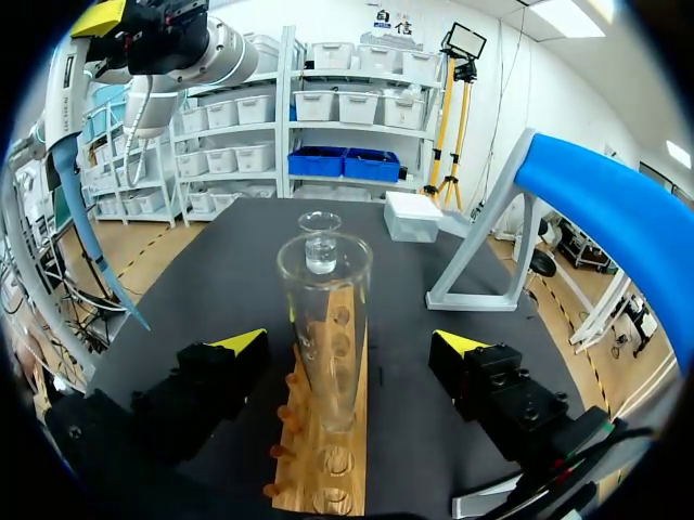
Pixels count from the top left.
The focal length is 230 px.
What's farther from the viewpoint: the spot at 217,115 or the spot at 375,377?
The spot at 217,115 is deeper.
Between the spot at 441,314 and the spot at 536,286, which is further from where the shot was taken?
The spot at 536,286.
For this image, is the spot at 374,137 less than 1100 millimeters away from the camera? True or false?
false
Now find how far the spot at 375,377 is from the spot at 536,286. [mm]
Approximately 2160 millimeters.
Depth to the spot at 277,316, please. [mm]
About 284 millimeters from the camera.
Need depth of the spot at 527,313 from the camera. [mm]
Maybe 298 millimeters.
